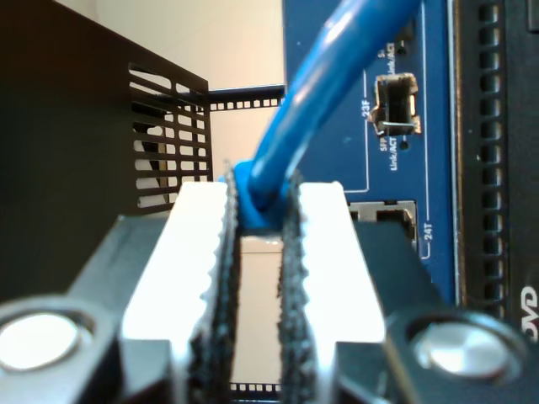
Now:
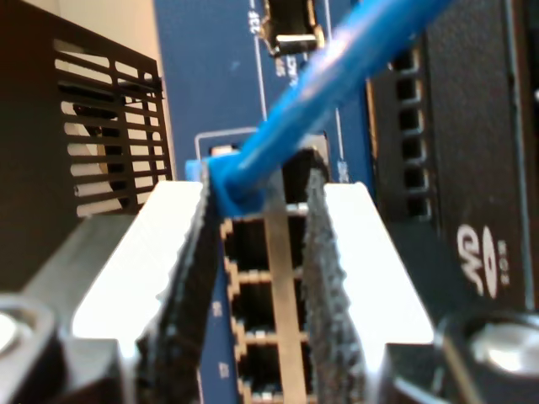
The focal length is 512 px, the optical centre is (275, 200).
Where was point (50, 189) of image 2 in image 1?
[118, 200]
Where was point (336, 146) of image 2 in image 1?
[424, 209]
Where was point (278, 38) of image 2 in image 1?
[384, 122]
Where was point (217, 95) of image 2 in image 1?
[330, 162]
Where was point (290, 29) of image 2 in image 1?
[394, 116]
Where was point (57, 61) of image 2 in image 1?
[131, 84]
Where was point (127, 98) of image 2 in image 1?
[180, 115]
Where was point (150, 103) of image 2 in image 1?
[199, 121]
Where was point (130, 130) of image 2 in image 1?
[181, 147]
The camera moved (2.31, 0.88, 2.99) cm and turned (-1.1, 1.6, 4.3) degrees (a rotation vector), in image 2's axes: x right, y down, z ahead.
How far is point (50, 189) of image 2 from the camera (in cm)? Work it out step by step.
Same point in image 1: (118, 200)
Lens distortion: small
Without the rotation = (118, 200) rotated by (1.1, -1.6, -4.3) degrees = (102, 203)
Parallax in x = 102 - 50 = 52 px
Pixels from centre = 102 - 275 = -173 px
Depth = (focal length * move right - pixels from centre * move ahead) / parallax = (512 * 2.31 - (-173) * 2.99) / 52 = (1182.72 - (-517.27)) / 52 = 1699.99 / 52 = 32.7 cm
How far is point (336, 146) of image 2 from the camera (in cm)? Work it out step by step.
Same point in image 1: (424, 209)
Lens distortion: small
Without the rotation = (424, 209) rotated by (1.1, -1.6, -4.3) degrees = (409, 189)
Parallax in x = 409 - 336 = 73 px
Pixels from centre = 409 - 275 = 134 px
Depth = (focal length * move right - pixels from centre * move ahead) / parallax = (512 * 2.31 - 134 * 2.99) / 73 = (1182.72 - 400.66) / 73 = 782.06 / 73 = 10.7 cm
